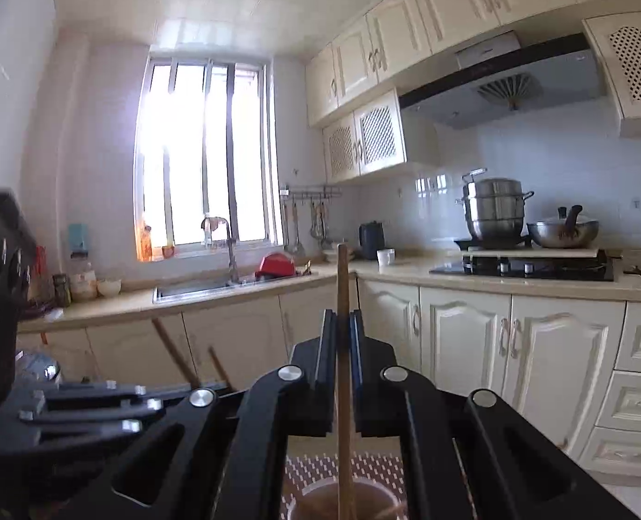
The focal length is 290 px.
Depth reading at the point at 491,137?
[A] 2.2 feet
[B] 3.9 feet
B
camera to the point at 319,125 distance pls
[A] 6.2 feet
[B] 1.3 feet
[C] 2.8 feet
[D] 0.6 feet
A
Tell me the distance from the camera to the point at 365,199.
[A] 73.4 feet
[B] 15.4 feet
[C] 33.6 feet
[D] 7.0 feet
D
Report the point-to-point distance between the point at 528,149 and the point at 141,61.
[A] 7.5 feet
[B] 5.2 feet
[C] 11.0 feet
A
